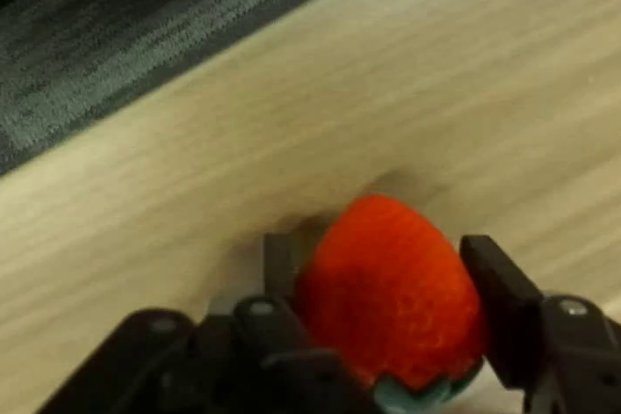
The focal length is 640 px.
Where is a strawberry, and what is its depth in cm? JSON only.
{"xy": [394, 296], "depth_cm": 14.2}
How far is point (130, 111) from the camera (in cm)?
17.5
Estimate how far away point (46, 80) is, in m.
1.211
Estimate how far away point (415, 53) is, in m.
0.177
